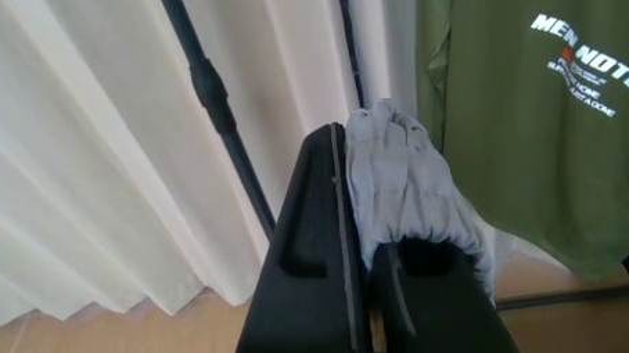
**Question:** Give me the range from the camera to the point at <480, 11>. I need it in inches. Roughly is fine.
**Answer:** 22

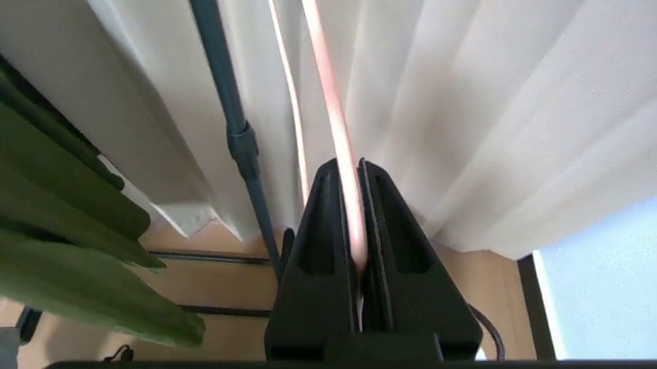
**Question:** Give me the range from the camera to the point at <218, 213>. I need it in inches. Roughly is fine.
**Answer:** 42

